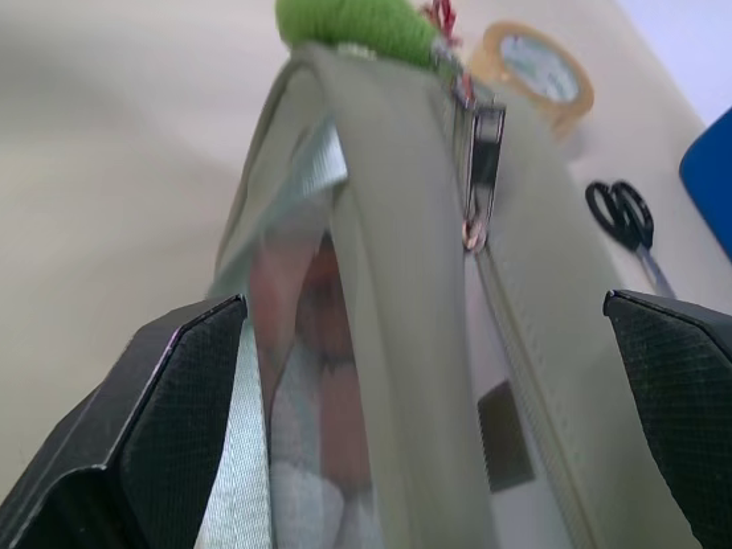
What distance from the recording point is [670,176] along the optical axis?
476 millimetres

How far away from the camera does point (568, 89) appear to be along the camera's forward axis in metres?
0.400

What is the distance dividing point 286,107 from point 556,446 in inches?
4.47

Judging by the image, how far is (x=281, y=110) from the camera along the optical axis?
0.510 feet

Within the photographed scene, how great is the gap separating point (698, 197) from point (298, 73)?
1.472 feet

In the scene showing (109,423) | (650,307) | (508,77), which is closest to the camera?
(109,423)

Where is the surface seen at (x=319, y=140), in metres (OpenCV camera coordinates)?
(-0.010, -0.030, 0.118)

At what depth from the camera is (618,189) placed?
41.7 centimetres

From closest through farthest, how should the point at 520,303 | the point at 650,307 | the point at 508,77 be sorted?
the point at 650,307
the point at 520,303
the point at 508,77

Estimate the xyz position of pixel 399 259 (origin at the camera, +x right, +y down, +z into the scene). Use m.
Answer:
(0.006, -0.003, 0.097)

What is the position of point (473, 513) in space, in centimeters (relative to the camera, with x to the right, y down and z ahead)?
(1.7, 3.8, 8.1)

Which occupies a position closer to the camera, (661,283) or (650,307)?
(650,307)

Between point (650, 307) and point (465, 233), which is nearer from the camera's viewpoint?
point (650, 307)

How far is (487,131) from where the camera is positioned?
0.115 metres

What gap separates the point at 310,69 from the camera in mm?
141

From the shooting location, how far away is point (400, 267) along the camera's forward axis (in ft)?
0.316

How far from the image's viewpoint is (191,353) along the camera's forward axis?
76 millimetres

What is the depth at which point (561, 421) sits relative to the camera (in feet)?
0.338

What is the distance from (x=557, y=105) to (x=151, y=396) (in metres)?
0.385

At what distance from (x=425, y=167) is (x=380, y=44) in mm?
59

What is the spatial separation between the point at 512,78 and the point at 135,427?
0.376 metres

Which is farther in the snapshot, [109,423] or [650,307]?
[650,307]

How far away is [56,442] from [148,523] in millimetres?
15
